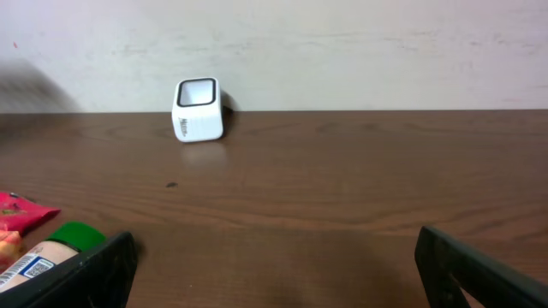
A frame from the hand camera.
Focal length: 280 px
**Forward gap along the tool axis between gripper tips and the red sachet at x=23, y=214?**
Still 20.9 cm.

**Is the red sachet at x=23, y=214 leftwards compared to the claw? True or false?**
True

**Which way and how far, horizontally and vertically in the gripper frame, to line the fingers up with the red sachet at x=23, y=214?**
Shift 31.4 cm to the left and 14.3 cm down.

